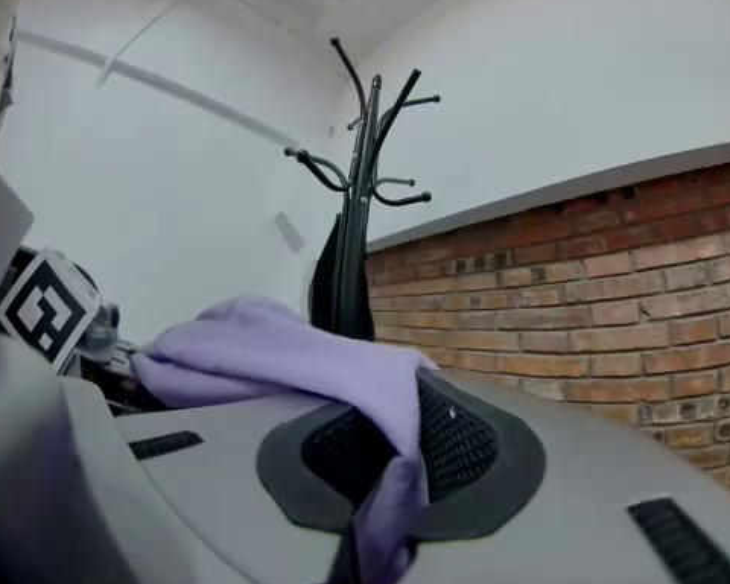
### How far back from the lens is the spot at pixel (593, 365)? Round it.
It's about 14 inches away.

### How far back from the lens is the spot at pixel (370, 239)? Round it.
It's about 33 inches away.

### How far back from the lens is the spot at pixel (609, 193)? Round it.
It's about 13 inches away.

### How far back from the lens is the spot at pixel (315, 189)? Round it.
It's about 49 inches away.

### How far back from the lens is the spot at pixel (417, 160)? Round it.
It's about 27 inches away.

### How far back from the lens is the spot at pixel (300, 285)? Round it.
It's about 46 inches away.

